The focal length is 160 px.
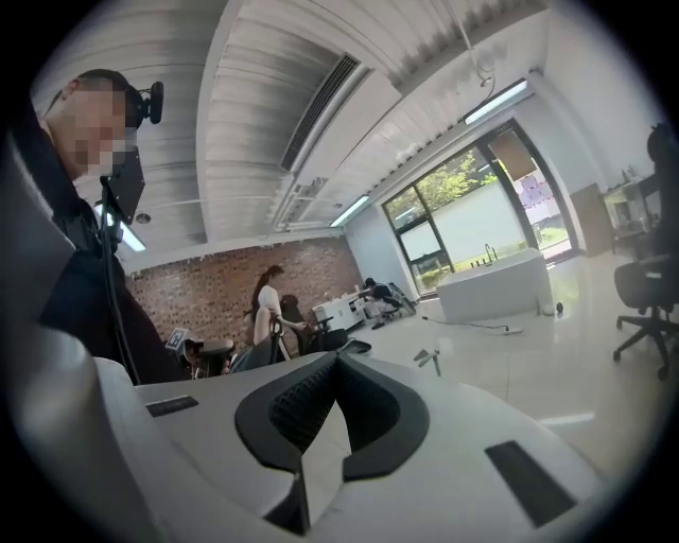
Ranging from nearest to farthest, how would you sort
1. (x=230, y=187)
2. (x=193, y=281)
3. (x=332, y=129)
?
(x=332, y=129) < (x=230, y=187) < (x=193, y=281)

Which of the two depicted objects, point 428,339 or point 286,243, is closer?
point 428,339

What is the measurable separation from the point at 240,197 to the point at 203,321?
3.618 m

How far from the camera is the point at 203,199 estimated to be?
2.720 m

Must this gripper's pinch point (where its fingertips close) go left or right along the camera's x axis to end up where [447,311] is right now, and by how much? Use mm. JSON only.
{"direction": "right", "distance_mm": 2690}

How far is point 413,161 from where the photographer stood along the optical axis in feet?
14.237

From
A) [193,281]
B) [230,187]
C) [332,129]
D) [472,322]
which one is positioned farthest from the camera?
[193,281]

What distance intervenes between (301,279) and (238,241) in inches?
104.48

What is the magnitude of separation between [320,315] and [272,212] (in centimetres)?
386.1

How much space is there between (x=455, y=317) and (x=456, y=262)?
2572 millimetres

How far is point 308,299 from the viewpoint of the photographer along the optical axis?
5825 mm

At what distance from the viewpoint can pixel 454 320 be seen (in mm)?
3017

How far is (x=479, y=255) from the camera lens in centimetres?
400.3

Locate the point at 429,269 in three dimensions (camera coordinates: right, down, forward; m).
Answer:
(3.721, 0.018, 5.461)

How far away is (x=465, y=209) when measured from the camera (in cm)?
406.3

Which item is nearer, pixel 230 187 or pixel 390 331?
pixel 230 187

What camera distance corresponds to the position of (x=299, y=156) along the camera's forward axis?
8.423 ft

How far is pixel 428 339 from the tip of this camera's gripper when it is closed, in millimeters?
3731

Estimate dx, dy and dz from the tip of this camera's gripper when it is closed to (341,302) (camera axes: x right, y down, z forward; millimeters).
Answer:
(378, 1148, 5532)

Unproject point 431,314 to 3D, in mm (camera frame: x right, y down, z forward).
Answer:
(2928, 1314, 4100)

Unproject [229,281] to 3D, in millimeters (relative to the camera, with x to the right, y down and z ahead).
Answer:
(-3178, 383, 4531)

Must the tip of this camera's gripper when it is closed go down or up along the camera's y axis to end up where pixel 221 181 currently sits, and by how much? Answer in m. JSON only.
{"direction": "up", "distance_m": 1.999}

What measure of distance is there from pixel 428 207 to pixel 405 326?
418.2cm

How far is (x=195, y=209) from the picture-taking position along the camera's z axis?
3.196 metres

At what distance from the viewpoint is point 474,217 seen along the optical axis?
3.888m

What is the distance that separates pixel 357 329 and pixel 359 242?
3.876 meters

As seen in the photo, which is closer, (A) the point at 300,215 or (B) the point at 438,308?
(B) the point at 438,308
